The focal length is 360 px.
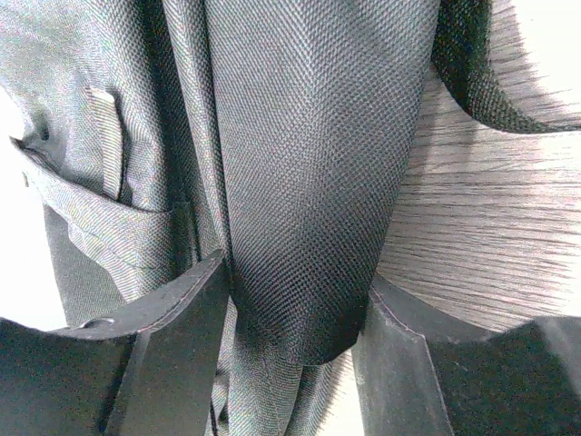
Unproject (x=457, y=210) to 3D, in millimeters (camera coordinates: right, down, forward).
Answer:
(56, -2, 120)

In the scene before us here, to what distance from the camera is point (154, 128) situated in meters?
0.155

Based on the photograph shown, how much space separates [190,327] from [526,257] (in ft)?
0.328

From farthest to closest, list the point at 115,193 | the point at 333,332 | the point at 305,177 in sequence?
1. the point at 115,193
2. the point at 333,332
3. the point at 305,177

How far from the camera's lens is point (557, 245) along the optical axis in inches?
3.94

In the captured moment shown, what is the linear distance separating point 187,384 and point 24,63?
0.700 feet

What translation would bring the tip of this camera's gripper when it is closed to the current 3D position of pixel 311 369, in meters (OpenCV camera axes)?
(0.012, 0.049, 0.007)

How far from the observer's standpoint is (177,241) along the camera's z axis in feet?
0.557

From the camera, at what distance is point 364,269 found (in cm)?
10.7

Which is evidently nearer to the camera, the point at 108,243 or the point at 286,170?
the point at 286,170

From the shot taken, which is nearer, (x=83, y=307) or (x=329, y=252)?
(x=329, y=252)

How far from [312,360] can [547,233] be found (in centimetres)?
8.1

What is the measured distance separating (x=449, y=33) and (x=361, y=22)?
4.1 centimetres

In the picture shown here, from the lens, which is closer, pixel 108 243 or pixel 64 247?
pixel 108 243

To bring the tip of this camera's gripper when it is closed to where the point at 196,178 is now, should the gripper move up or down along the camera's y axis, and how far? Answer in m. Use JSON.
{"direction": "up", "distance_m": 0.036}

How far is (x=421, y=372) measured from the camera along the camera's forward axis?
0.060 metres

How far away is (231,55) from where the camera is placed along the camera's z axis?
0.311 ft

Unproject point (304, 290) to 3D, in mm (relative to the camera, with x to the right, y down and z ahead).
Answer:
(4, 21, 106)

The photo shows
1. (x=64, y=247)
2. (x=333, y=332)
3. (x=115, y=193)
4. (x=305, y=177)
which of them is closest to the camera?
(x=305, y=177)

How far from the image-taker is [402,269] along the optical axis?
5.46 inches

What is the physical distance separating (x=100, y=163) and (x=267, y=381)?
14.0 cm

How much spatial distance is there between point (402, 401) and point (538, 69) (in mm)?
95

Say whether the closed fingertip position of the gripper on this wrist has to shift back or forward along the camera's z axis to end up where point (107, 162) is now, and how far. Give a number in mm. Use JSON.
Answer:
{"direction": "forward", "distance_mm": 24}

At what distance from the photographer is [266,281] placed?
0.111 meters

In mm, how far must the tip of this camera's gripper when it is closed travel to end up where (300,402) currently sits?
70

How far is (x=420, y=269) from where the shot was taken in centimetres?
13.3

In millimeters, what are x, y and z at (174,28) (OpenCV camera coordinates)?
(-35, -56, 105)
